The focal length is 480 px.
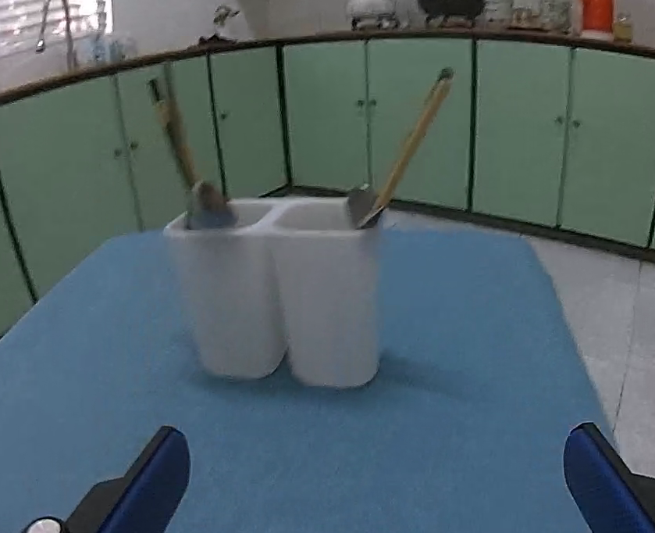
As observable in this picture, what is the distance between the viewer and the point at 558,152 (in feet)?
5.056

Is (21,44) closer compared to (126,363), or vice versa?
(126,363)

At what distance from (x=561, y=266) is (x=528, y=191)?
0.328 meters

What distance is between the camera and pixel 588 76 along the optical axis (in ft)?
4.460

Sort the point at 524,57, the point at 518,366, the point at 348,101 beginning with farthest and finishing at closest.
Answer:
the point at 348,101, the point at 524,57, the point at 518,366

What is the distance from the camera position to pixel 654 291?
1314 millimetres

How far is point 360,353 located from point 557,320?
0.627 feet

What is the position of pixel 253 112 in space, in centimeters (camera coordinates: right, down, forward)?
(-33.9, -68.7, 205.4)

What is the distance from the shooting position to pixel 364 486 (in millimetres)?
260

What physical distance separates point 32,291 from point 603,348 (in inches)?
68.50

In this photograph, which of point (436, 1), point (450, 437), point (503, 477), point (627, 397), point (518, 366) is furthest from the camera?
point (436, 1)

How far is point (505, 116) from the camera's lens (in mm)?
1611

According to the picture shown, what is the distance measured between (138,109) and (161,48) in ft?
2.586

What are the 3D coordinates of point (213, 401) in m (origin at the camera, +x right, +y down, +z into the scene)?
(-0.086, 0.098, 0.339)

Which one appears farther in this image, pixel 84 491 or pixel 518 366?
pixel 518 366

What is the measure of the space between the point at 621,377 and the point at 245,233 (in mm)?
1073

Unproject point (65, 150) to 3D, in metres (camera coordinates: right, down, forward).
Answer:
(-0.861, -0.384, 1.371)

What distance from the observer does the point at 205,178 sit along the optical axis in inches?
75.26

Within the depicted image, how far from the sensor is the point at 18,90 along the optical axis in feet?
3.881

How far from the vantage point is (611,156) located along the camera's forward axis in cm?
142.4

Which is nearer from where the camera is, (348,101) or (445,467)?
(445,467)

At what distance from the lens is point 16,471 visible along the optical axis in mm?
275

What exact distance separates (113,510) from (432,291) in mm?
406
